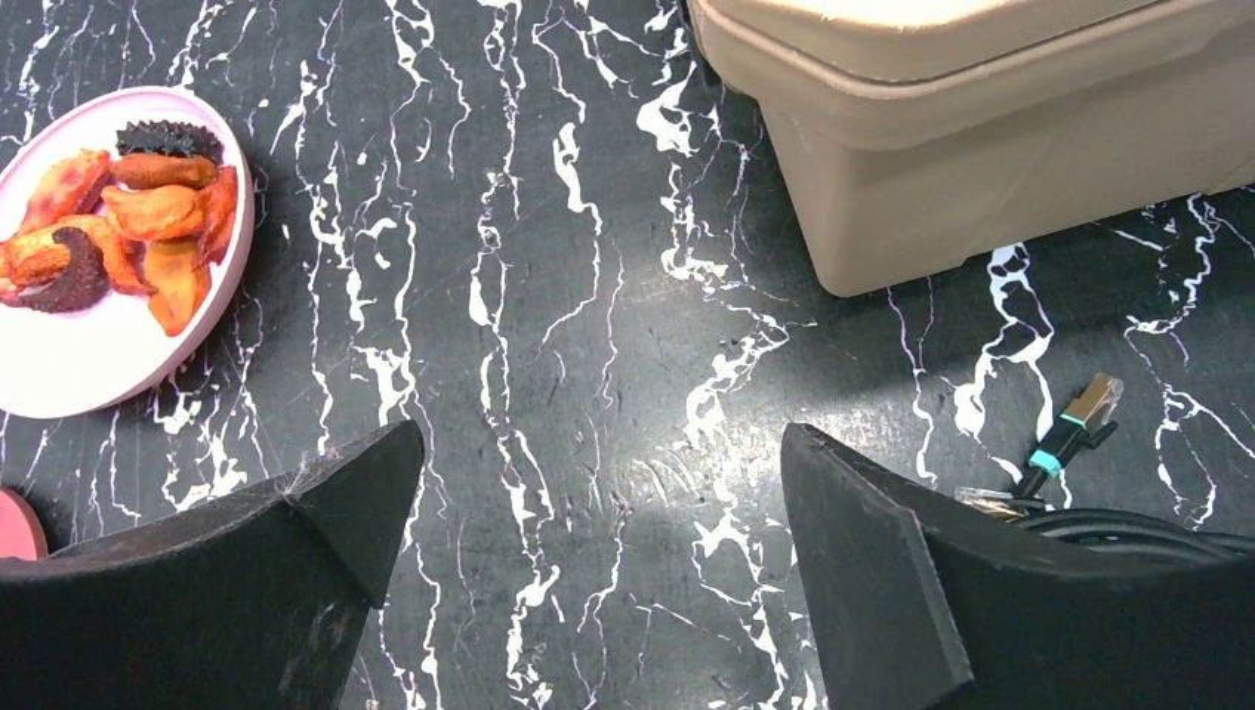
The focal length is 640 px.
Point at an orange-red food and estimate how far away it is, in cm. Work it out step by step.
Location: (159, 215)
Edges: (109, 214), (203, 212)
Size in pixels = sqrt((203 - 109)^2 + (214 - 212)^2) = 94 px
Actual size: about 5.3 cm
Distance from the camera = focal length * actual size / size in pixels = 640 * 5.3 / 94 = 36.1 cm
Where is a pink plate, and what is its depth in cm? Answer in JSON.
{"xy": [85, 358], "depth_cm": 36.4}
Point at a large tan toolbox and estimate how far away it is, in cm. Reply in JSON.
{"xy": [1113, 99], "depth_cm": 15.7}
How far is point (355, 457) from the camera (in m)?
0.116
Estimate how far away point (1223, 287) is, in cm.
24.5
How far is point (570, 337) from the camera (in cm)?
30.4
